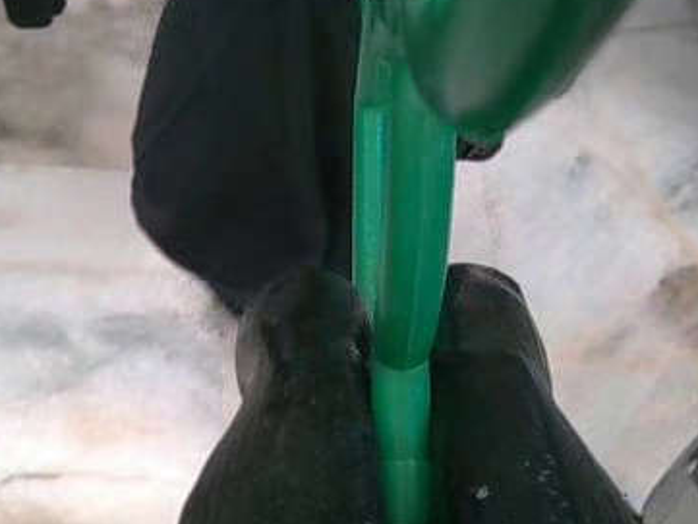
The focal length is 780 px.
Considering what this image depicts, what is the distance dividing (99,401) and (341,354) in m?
0.758

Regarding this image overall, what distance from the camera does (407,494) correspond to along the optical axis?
2.63 inches

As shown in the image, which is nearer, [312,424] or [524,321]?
[312,424]

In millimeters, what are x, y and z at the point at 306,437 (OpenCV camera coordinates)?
(-4, 15, 64)

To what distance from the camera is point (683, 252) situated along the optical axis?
89.8cm

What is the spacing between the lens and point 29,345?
777 millimetres

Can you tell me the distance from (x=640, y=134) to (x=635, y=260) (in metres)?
0.163

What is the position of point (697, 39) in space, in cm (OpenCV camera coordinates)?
(43.6, -27.8, 99.4)

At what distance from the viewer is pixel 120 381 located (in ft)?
2.571

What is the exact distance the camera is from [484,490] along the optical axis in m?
0.063

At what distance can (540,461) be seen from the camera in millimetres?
64

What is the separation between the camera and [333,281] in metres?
0.087

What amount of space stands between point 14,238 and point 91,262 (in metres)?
0.086

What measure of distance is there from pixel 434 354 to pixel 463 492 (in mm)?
18

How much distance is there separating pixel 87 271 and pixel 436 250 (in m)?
0.789

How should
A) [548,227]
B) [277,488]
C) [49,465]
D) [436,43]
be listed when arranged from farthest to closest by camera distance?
[548,227], [49,465], [436,43], [277,488]

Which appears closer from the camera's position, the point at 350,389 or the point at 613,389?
the point at 350,389

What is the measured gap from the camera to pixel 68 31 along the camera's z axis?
90.3 cm

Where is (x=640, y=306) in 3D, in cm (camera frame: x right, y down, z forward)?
(32.3, 5.0, 87.1)

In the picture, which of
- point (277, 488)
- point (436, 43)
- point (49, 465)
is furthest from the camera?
point (49, 465)

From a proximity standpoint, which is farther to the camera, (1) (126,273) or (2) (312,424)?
(1) (126,273)

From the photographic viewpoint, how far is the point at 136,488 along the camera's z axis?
762 millimetres

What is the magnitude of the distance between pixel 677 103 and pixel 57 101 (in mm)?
738
